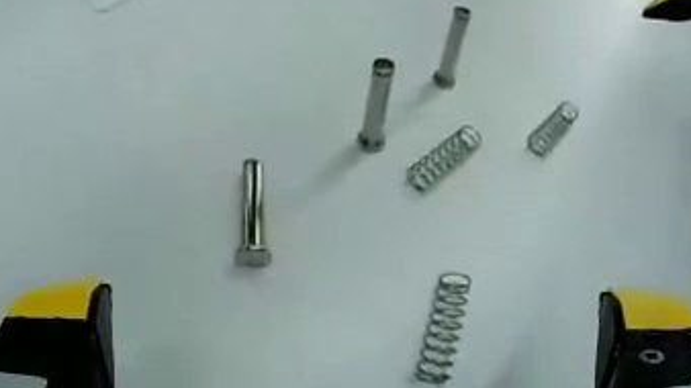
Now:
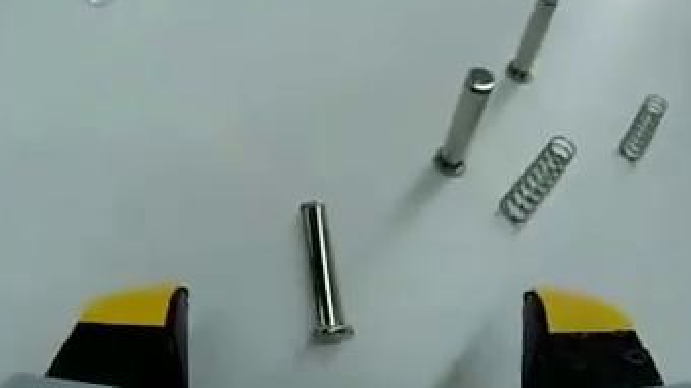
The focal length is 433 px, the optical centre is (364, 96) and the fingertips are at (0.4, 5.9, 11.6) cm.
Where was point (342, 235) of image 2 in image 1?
[273, 188]
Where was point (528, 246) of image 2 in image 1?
[430, 211]
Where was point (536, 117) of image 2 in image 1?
[453, 114]
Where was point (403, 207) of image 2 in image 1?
[327, 173]
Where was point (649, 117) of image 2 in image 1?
[560, 120]
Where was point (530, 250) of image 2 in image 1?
[432, 215]
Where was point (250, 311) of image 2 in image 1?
[189, 251]
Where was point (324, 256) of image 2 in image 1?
[256, 197]
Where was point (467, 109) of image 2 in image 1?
[376, 92]
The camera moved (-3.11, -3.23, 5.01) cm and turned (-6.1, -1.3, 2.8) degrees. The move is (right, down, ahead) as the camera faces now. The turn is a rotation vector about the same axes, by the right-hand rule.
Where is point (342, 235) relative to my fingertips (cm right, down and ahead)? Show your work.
In image 1: (273, 188)
Lens distortion: small
Without the rotation = (273, 188) rotated by (6.1, 1.3, -2.8) degrees = (288, 144)
Disparity in y = 144 - 235 = -91 px
Pixels from centre = 144 - 96 = 48 px
Depth = (focal length * move down - pixels from centre * move ahead) / disparity = (433 * (-3.23) - 48 * 5.01) / (-91) = (-1398.59 - 240.48) / (-91) = -1639.07 / (-91) = 18.0 cm
Right of the camera ~ -0.9 cm
Down from the camera ~ 6.0 cm
Offset = (right, down, depth) - fingertips = (-0.9, 6.0, 18.0) - (0.4, 5.9, 11.6) = (-1.3, 0.1, 6.4) cm
Is that point where the fingertips would close? no
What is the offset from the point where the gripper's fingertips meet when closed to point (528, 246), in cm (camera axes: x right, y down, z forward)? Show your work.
In image 1: (430, 211)
Lens distortion: too large to triangulate
Depth ~ 17.7 cm
Right of the camera ~ 7.4 cm
Down from the camera ~ 6.8 cm
Offset = (right, down, depth) - fingertips = (7.4, 6.8, 17.7) - (0.4, 5.9, 11.6) = (7.0, 0.9, 6.1) cm
Is that point where the fingertips would close? no
